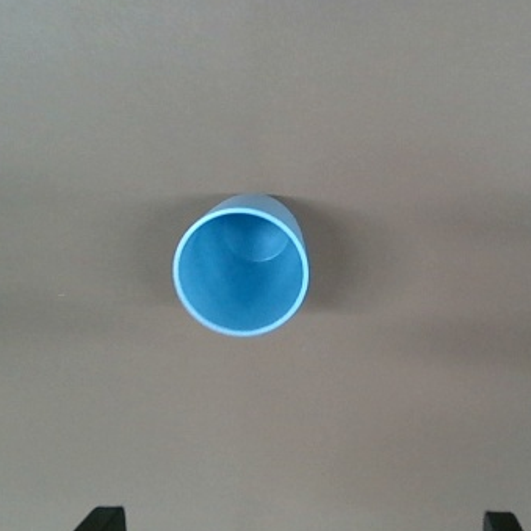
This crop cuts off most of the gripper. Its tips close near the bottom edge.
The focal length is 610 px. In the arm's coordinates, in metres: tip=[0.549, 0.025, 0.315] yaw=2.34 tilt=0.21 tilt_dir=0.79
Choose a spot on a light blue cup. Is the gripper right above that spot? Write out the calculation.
Light blue cup: pixel (240, 265)
Where the gripper would land: (329, 249)
Error right in the image: about -0.066 m
Error up in the image: about -0.010 m
Image right, in the arm's axes = (cos(yaw), sin(yaw)) = (cos(2.34), sin(2.34)) = (-0.696, 0.718)
Image up, in the arm's axes = (-sin(yaw), cos(yaw)) = (-0.718, -0.696)
Move = error right * image right + error up * image up = -0.066 * (-0.696, 0.718) + (-0.010) * (-0.718, -0.696) = (0.053, -0.040) m
Goal = tip + move = (0.549, 0.025) + (0.053, -0.040) = (0.602, -0.015) m
Distance to move = sqrt(0.053^2 + (-0.040)^2) = 0.066 m
Lined up (within 0.02 m)? 0.066 >= 0.02, so no
